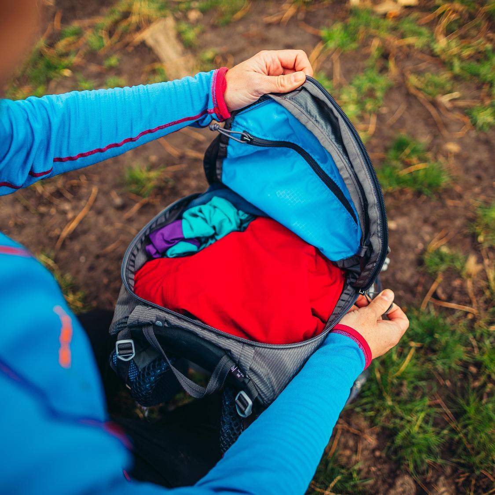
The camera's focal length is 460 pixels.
Prompt: Tell me how far into the scene the backpack lid located at (x=306, y=174) sits, measured from the camera. A rough figure will do.
Response: 558 millimetres

Prompt: Tell me how far into the scene the teal clothing item located at (x=209, y=225) sits, measured from the camera. A rough figure will do.
Response: 602 millimetres

Prompt: Tell me how far into the scene the folded clothing located at (x=250, y=284) sits, measured from the camera. A rough figure will do.
Response: 553 millimetres

Prompt: Tell me how far into the scene the wooden stick located at (x=77, y=218) sits, measured from the camera. A rough figure will do.
Response: 854 millimetres

